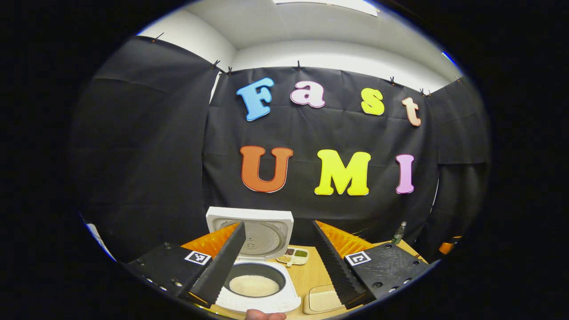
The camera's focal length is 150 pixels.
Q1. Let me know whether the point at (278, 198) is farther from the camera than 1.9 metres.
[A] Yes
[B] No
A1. B

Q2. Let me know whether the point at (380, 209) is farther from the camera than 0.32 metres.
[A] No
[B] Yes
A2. B

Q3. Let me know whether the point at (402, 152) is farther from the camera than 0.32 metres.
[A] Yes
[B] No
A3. A

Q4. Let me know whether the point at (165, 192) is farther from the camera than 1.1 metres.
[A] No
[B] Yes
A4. A

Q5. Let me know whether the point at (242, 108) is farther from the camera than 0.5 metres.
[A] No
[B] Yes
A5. B

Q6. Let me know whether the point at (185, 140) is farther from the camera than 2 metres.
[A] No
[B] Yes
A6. A

